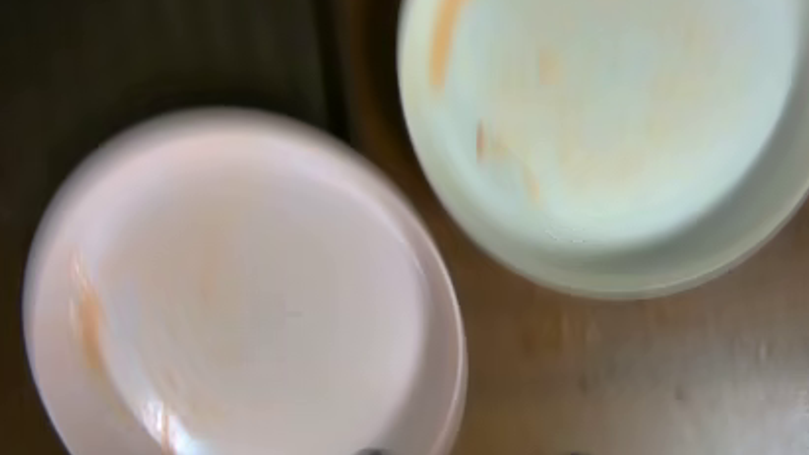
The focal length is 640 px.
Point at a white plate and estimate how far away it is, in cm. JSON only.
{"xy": [247, 325], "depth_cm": 29.3}
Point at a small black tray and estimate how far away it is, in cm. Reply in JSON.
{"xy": [58, 14], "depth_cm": 27.5}
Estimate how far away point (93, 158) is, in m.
0.282
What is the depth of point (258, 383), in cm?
29.7
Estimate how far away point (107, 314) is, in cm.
28.9
